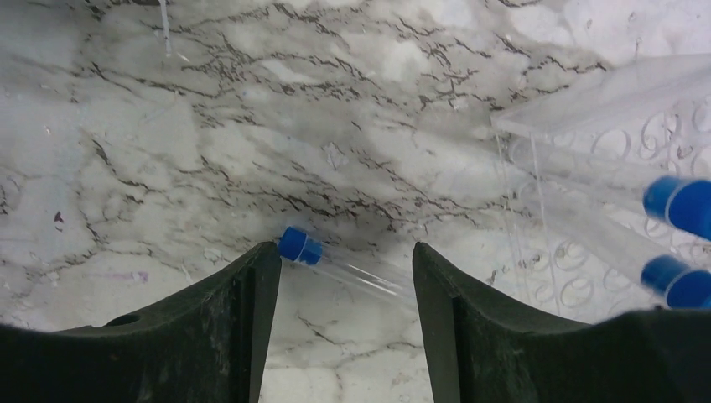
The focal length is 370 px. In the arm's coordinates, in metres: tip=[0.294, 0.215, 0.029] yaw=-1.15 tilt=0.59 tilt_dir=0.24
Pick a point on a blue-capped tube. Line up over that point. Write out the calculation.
Blue-capped tube: pixel (378, 277)
Spot straight below the gripper: (342, 237)
Gap right in the image ~ 0.018 m
Gap up in the image ~ -0.022 m
Image right, in the arm's axes = (cos(yaw), sin(yaw)) = (cos(-1.15), sin(-1.15)) = (0.408, -0.913)
Image up, in the arm's axes = (-sin(yaw), cos(yaw)) = (0.913, 0.408)
Move = gap right * image right + gap up * image up = 0.018 * (0.408, -0.913) + (-0.022) * (0.913, 0.408) = (-0.013, -0.025) m
Goal = tip + move = (0.294, 0.215) + (-0.013, -0.025) = (0.281, 0.190) m
Length of the move = sqrt((-0.013)**2 + (-0.025)**2) = 0.028 m
Lined up before the move (within 0.02 m)? 0.028 >= 0.02, so no
